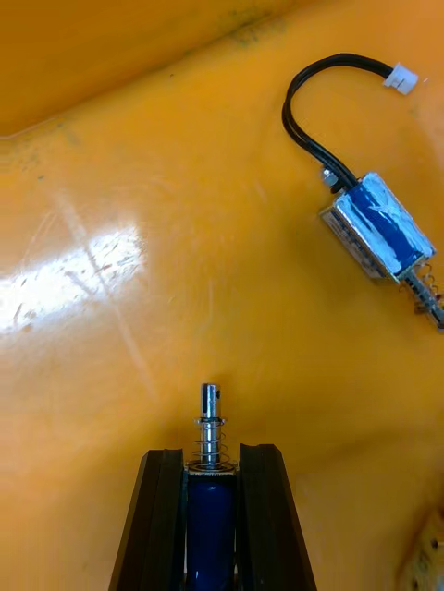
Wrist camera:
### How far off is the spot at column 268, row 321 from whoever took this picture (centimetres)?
11.4 cm

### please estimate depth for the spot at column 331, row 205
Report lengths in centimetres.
10.4 cm

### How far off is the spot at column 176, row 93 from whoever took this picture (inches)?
4.5 in

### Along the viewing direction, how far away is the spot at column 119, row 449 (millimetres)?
114 mm

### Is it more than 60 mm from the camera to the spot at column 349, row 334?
yes

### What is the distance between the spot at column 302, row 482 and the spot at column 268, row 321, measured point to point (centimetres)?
5.3 cm

